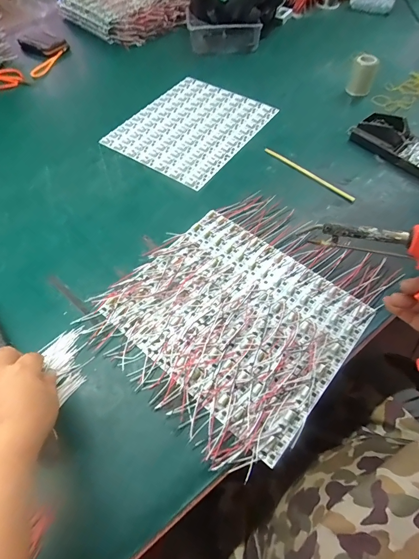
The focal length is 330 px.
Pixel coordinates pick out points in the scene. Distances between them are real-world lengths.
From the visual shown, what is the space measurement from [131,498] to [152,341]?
17.0cm

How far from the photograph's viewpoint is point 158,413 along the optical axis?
38.4 centimetres

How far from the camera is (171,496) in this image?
0.346 meters

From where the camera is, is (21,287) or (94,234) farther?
(94,234)

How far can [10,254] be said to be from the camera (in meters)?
0.513

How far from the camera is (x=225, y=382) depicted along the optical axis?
405mm

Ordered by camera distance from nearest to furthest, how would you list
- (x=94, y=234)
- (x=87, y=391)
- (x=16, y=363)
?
(x=16, y=363) → (x=87, y=391) → (x=94, y=234)

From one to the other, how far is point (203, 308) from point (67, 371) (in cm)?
18.9

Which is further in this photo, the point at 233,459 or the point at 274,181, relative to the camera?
the point at 274,181

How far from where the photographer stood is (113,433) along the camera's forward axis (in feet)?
1.234

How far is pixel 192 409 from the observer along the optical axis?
38.5 centimetres

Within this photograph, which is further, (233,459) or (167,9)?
(167,9)

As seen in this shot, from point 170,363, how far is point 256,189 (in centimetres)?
33.2

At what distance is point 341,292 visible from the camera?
18.41 inches

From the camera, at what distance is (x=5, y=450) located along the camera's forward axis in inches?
11.10

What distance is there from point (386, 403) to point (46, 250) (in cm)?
58.7

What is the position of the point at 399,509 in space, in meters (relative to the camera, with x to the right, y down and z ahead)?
(0.166, 0.200, 0.291)

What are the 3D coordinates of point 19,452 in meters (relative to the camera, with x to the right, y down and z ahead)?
(-0.163, 0.147, 0.285)

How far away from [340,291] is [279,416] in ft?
0.636

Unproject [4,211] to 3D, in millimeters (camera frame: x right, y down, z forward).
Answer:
(-343, -114, 557)

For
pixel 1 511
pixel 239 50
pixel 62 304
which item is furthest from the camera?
pixel 239 50

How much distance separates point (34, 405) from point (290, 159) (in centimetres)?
55.6

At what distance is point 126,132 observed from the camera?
2.218ft
